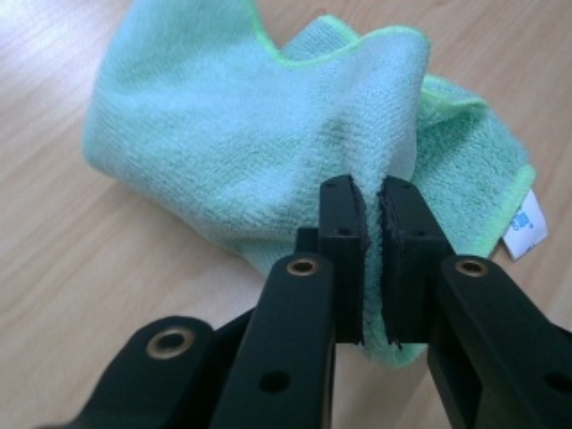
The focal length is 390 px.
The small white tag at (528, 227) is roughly 0.6 inches across.
